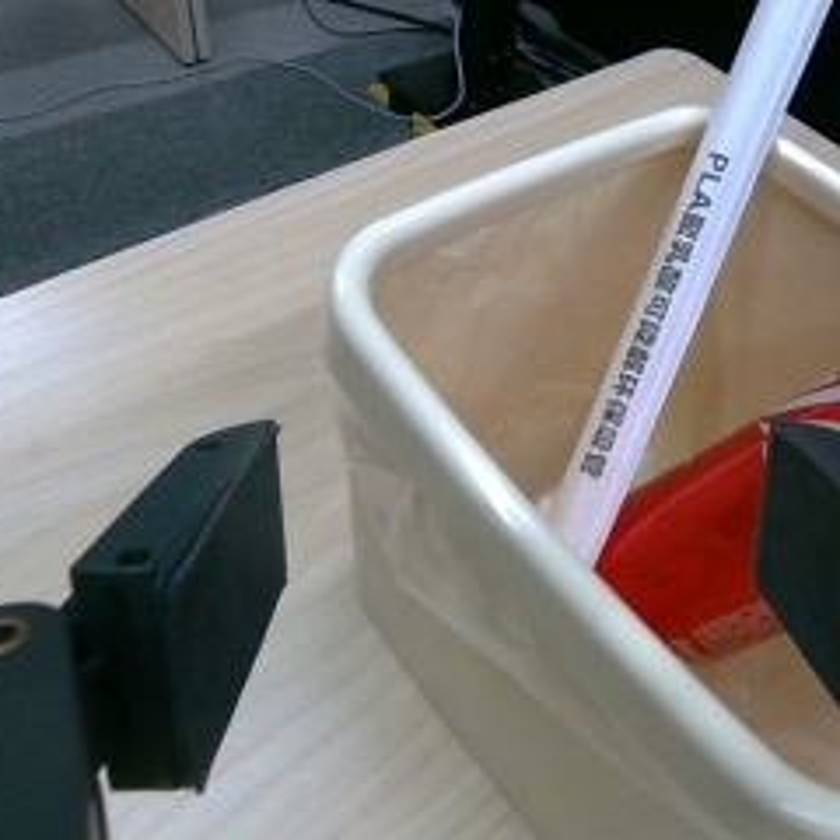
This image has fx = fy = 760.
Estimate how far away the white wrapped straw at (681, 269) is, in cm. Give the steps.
Physical span ≈ 1.7 cm
Endpoints: (658, 260), (713, 282)
Span in the image = sqrt((713 - 658)^2 + (282 - 260)^2) = 59 px
Depth = focal length * physical span / span in the image = 760 * 1.7 / 59 = 21.9 cm
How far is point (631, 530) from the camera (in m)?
0.224
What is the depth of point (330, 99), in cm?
156.2
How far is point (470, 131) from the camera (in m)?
0.459
